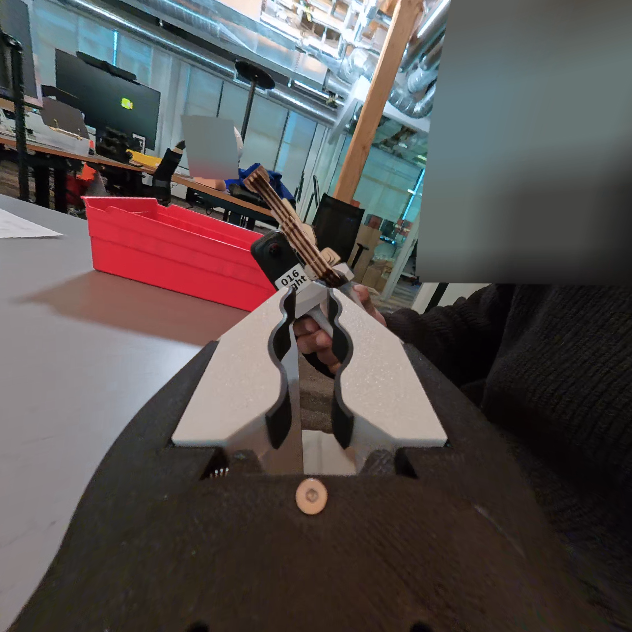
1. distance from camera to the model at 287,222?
Approximately 16.7cm
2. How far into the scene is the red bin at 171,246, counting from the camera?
Approximately 38.9cm
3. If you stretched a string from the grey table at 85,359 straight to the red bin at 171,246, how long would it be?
Approximately 20.3cm
